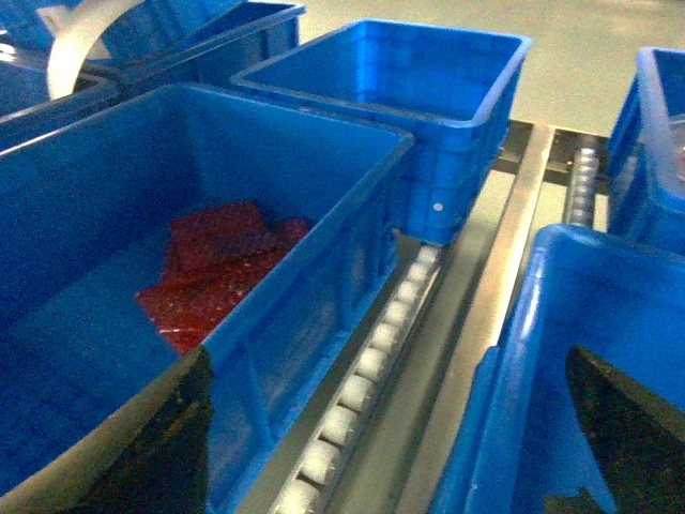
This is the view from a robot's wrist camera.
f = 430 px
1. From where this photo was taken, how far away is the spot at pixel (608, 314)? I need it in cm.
32.2
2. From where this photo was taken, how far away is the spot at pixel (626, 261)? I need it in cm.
29.1
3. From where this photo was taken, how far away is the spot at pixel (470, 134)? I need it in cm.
45.3
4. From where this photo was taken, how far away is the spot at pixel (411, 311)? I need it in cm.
49.9
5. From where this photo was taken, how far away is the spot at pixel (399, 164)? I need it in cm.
43.0
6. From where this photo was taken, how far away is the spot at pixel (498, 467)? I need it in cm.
17.6
